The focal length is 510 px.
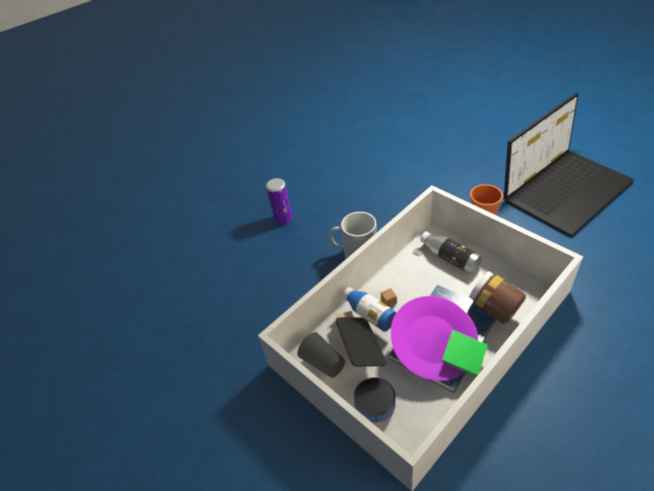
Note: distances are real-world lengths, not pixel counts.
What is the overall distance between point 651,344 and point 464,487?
518mm

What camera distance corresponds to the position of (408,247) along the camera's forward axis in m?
1.353

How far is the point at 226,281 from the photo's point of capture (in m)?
1.342

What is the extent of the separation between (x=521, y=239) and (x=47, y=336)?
1175mm

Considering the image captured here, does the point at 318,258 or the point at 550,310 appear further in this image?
the point at 318,258

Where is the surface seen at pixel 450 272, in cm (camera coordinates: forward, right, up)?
(128.1, 30.8, -6.6)

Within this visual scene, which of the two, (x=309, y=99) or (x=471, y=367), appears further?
(x=309, y=99)

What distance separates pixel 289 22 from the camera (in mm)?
2426

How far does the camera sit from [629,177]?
4.706ft

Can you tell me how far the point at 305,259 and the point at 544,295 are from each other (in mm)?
595

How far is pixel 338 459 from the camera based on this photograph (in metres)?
0.994

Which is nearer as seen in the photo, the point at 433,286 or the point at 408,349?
the point at 408,349

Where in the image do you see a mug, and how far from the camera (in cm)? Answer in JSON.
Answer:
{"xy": [355, 227], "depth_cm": 134.4}

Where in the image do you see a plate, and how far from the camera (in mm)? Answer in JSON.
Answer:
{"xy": [429, 335], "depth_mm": 1113}

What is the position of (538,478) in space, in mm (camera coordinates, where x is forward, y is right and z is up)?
(933, 383, -421)

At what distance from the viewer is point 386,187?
153.2 centimetres

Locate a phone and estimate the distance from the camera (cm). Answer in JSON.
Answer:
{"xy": [360, 342], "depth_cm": 108.8}

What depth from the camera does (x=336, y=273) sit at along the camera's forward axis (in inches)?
45.76

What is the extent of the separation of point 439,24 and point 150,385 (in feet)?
6.232

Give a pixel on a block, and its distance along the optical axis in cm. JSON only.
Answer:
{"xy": [388, 297], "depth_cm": 121.0}

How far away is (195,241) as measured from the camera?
1459 mm
